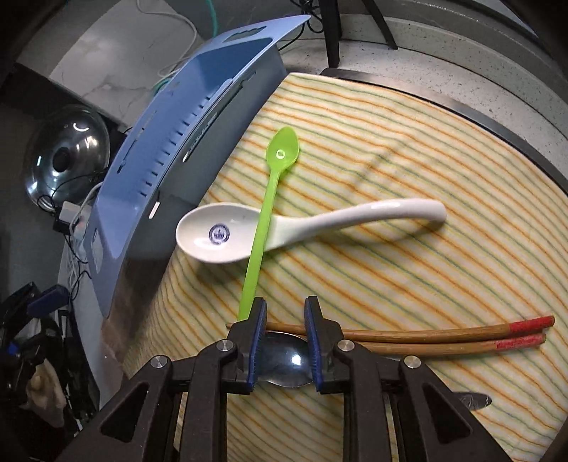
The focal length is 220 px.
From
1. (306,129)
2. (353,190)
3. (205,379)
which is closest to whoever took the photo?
(205,379)

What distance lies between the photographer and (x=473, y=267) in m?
0.090

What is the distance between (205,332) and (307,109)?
7.71 inches

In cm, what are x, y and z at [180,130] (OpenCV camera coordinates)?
(-15.7, -17.3, 26.7)

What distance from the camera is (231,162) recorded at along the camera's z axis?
175 millimetres

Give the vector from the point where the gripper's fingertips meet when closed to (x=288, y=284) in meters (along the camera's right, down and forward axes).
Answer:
(0.001, -0.013, 0.005)

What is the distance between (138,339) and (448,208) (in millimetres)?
318

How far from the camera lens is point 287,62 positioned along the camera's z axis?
9.56 inches

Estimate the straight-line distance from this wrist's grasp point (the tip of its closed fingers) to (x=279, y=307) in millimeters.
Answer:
6

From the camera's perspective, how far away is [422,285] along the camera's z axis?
0.102m

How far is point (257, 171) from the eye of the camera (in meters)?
0.162

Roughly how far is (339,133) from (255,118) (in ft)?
0.272

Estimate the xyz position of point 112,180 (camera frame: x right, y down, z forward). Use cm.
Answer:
(-24.2, -9.2, 22.6)

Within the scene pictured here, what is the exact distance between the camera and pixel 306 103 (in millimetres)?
159

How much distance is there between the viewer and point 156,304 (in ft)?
0.586

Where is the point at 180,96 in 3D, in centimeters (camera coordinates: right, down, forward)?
(-15.4, -21.9, 23.8)

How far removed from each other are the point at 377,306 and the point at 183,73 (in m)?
0.363

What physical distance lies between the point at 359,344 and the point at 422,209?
74 mm

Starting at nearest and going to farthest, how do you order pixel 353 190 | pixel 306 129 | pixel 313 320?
pixel 313 320 → pixel 353 190 → pixel 306 129

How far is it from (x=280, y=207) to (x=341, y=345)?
99 millimetres

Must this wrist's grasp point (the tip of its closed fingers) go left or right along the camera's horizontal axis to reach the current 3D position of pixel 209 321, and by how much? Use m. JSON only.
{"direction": "left", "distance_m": 0.058}

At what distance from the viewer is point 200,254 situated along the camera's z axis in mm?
136

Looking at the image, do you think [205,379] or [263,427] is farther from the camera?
[263,427]

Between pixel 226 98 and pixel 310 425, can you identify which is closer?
pixel 310 425

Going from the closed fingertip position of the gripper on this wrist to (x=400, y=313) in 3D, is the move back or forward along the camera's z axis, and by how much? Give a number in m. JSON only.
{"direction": "back", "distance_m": 0.025}

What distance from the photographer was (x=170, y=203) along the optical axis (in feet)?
0.539

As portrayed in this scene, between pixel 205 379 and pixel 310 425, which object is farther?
pixel 310 425
